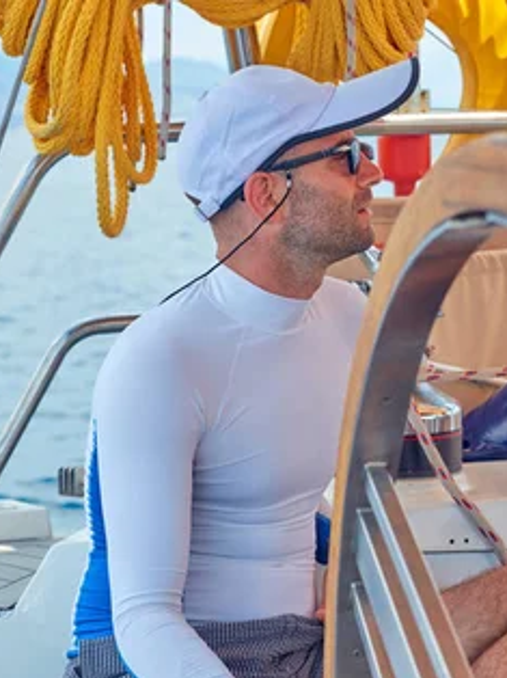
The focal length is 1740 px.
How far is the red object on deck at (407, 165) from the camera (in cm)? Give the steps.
Edges: (404, 135), (404, 196)
Physical size ≈ 13.8 cm
Apparent size = 196 - 135 = 61 px
Depth = focal length · physical size / apparent size = 1740 · 13.8 / 61 = 393.6 cm
